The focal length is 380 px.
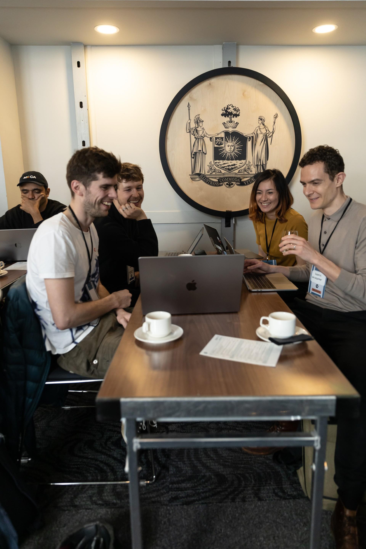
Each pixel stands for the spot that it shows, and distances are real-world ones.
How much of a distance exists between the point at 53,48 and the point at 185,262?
2.44 m

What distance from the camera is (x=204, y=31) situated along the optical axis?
256cm

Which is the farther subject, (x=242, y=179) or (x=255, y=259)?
(x=242, y=179)

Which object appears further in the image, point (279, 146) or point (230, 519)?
point (279, 146)

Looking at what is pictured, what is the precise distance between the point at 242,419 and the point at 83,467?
1.13 meters

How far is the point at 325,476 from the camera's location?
1439 mm

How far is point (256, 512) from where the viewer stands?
4.76ft

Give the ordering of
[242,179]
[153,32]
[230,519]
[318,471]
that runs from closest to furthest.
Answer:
[318,471], [230,519], [153,32], [242,179]

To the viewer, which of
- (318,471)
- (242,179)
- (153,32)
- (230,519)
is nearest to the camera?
(318,471)

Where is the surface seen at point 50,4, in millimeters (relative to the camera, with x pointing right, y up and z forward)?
(-736, 1503, 2094)

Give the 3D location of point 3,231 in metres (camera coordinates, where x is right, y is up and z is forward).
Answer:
(-1.12, 0.27, 2.35)

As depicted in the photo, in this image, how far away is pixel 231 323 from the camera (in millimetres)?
1342

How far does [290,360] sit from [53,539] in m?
1.07

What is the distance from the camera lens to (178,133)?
2.93 metres

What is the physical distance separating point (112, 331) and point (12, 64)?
2409 mm

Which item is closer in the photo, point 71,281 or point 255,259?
point 71,281

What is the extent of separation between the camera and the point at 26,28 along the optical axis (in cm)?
248

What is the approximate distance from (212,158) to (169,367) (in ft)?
7.54

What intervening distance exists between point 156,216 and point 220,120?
899 mm

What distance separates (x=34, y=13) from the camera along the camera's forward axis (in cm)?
223

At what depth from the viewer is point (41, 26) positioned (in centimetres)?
244

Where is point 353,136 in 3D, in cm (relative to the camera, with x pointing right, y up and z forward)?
(137, 111, 304)

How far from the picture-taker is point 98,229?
2172 mm
